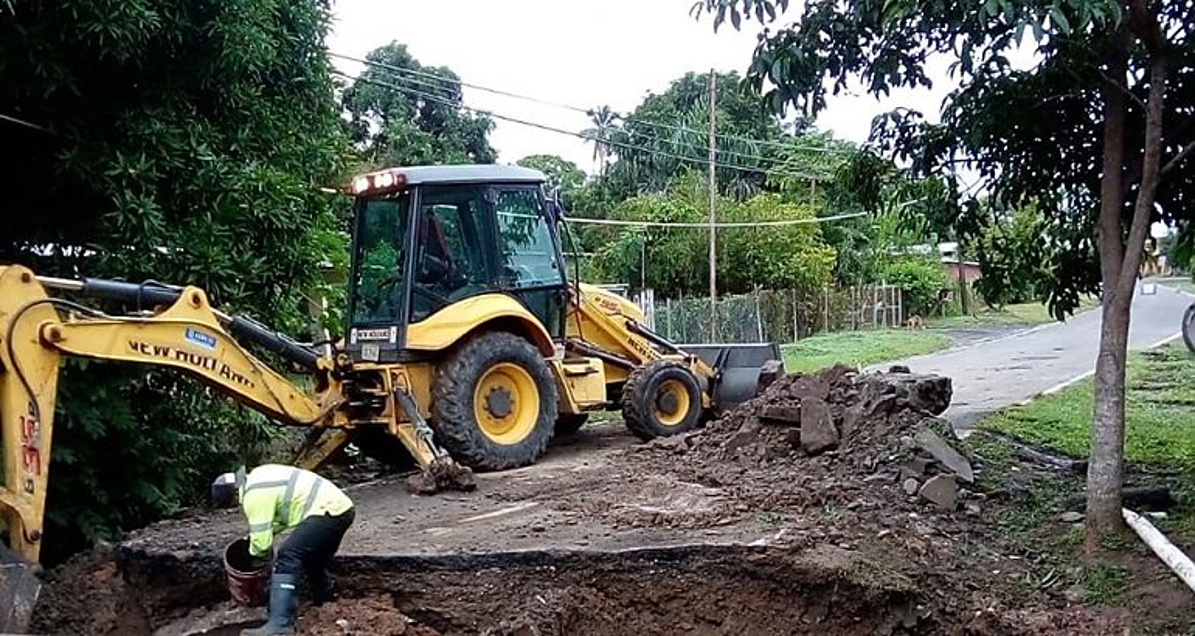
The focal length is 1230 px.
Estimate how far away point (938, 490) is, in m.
8.445
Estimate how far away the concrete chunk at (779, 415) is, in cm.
1005.5
